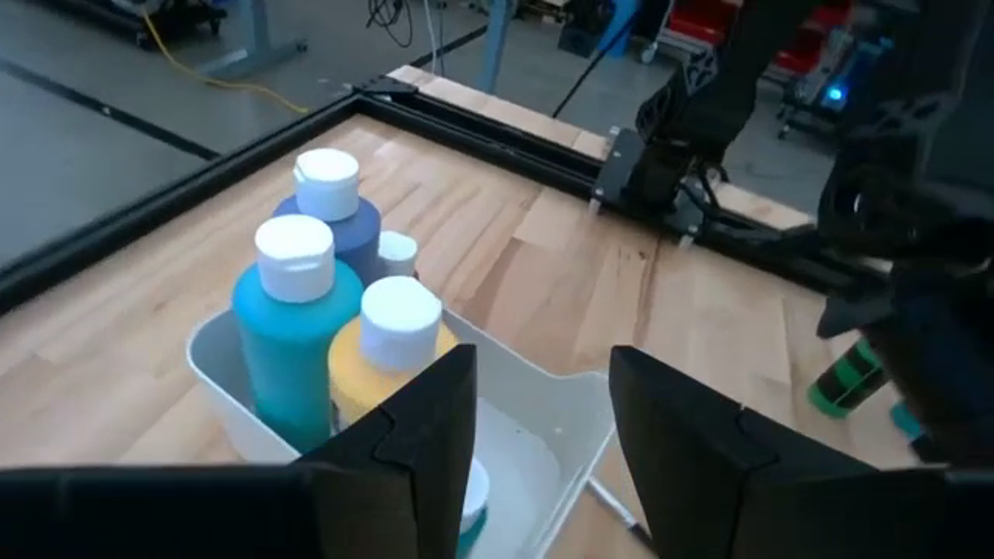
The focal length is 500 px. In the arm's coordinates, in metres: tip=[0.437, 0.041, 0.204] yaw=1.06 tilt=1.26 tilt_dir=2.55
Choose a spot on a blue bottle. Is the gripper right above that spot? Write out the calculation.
Blue bottle: at (298, 292)
Going straight down, the gripper lands: below the picture
Gap right in the picture ≈ -0.074 m
Gap up in the picture ≈ 0.069 m
Picture right, in the arm's axes = (cos(yaw), sin(yaw)) = (cos(1.06), sin(1.06)) = (0.489, 0.872)
Picture up, in the arm's axes = (-sin(yaw), cos(yaw)) = (-0.872, 0.489)
Move = gap right · picture right + gap up · picture up = -0.074 · (0.489, 0.872) + 0.069 · (-0.872, 0.489) = (-0.096, -0.031) m
Target = tip + move = (0.437, 0.041) + (-0.096, -0.031) = (0.341, 0.010) m
Distance to move = √((-0.096)² + (-0.031)²) = 0.101 m
Lined up (within 0.02 m)? 0.101 ≥ 0.02, so no
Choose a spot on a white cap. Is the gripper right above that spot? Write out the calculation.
White cap: at (295, 239)
Going straight down, the gripper lands: below the picture
Gap right in the picture ≈ -0.078 m
Gap up in the picture ≈ 0.078 m
Picture right, in the arm's axes = (cos(yaw), sin(yaw)) = (cos(1.06), sin(1.06)) = (0.489, 0.872)
Picture up, in the arm's axes = (-sin(yaw), cos(yaw)) = (-0.872, 0.489)
Move = gap right · picture right + gap up · picture up = -0.078 · (0.489, 0.872) + 0.078 · (-0.872, 0.489) = (-0.106, -0.030) m
Target = tip + move = (0.437, 0.041) + (-0.106, -0.030) = (0.331, 0.011) m
Distance to move = √((-0.106)² + (-0.030)²) = 0.110 m
Lined up (within 0.02 m)? 0.110 ≥ 0.02, so no
